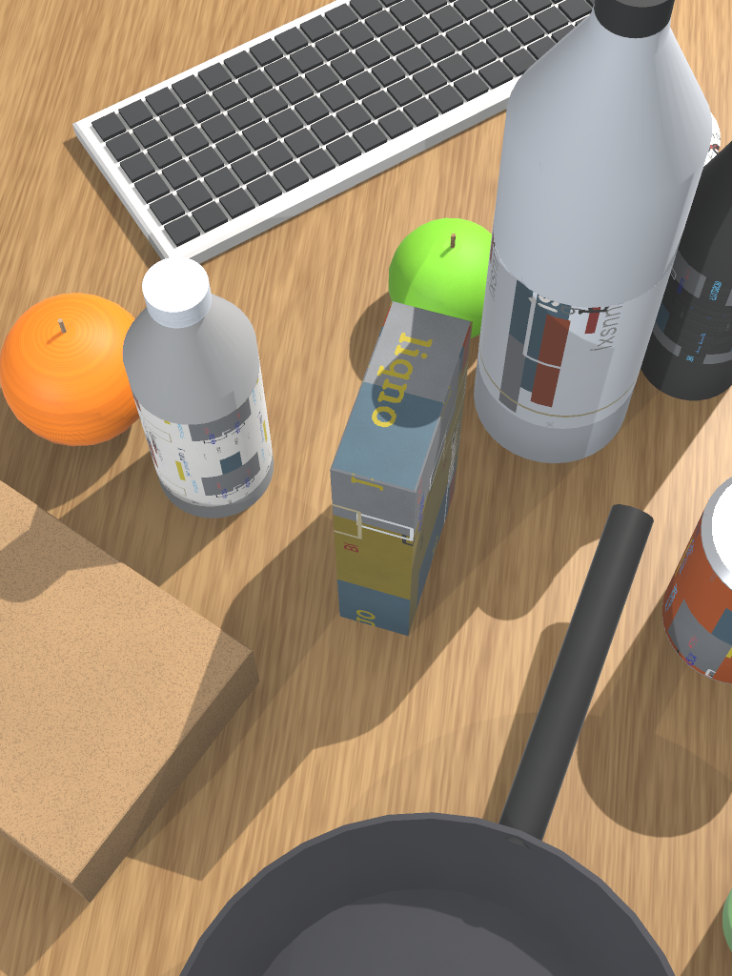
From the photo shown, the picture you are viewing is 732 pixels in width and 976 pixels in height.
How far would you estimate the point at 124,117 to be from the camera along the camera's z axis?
0.89 m

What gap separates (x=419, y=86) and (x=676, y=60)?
35.7 cm

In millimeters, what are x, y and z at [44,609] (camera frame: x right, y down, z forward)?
(-160, 60, 704)

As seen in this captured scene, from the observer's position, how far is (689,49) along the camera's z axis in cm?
93.0

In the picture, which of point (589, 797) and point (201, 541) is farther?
point (201, 541)

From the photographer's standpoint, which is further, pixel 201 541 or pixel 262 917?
pixel 201 541

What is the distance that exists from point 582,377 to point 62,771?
31.8 centimetres

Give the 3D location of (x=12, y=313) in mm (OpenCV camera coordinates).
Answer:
(-210, -104, 841)

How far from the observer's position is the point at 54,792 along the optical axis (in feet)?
2.17

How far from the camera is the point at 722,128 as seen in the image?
0.90 metres

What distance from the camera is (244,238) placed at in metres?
0.86

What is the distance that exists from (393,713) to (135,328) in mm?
235

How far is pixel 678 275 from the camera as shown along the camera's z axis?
0.73m

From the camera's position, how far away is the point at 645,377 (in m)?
0.82

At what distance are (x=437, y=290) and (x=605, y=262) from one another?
0.552 feet

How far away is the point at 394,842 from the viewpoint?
0.67m

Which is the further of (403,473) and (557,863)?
(557,863)

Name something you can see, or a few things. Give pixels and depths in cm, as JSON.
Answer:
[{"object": "box", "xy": [398, 465], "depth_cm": 60.0}]
